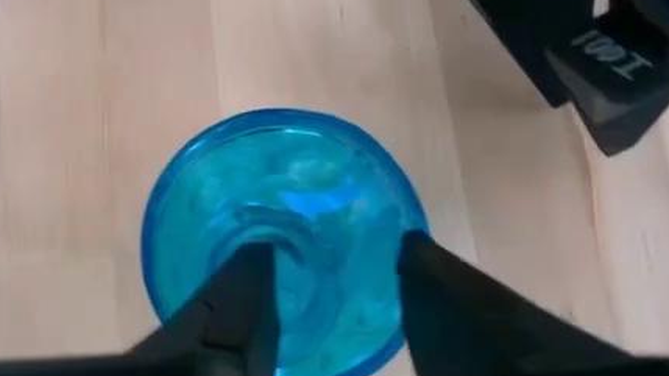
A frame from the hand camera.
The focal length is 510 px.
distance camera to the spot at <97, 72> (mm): 194
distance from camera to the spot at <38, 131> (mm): 188
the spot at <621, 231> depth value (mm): 200
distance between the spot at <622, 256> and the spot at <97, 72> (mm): 214
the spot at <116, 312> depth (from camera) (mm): 180
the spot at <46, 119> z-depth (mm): 189
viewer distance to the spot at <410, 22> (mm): 207
